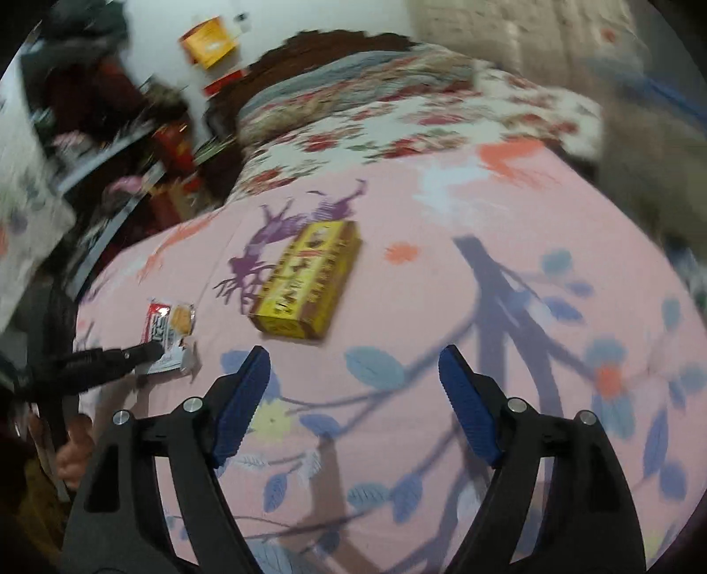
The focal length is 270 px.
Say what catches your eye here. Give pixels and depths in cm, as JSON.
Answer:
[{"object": "box", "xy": [309, 283], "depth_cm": 21.1}]

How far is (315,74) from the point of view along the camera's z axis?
59.05 inches

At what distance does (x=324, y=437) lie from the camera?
0.149 metres

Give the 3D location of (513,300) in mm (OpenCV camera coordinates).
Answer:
(119, 13, 178)

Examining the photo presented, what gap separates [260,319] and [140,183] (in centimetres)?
170.4

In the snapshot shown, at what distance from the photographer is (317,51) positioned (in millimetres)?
1537

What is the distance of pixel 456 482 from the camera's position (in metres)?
0.110

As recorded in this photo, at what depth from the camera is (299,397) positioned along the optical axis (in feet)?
0.564

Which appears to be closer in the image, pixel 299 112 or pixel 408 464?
pixel 408 464

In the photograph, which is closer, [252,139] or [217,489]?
[217,489]

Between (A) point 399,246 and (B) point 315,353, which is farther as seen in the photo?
(A) point 399,246

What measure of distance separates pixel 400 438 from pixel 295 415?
0.071 metres

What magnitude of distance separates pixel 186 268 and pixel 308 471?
33.2 cm

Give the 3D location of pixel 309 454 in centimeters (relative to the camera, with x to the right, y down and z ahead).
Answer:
(-2.7, 10.5, 14.3)

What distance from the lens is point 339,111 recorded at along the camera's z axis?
1148mm

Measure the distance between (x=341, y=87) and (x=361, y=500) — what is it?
1.738 metres

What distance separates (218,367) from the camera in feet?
0.672

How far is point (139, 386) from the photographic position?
0.686ft
